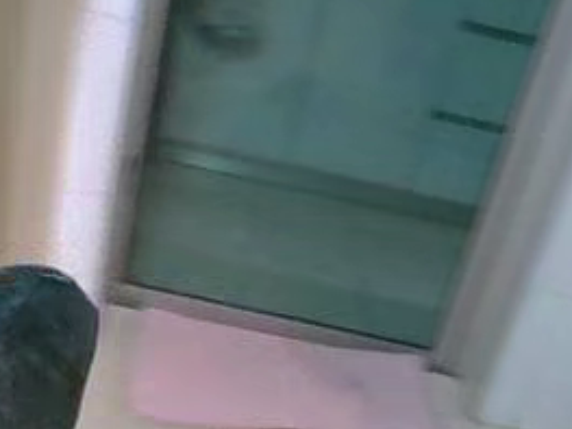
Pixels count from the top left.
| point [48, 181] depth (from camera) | 1.20 m |
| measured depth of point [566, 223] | 1.23 m |
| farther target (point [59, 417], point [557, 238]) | point [557, 238] |
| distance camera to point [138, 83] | 1.26 m |
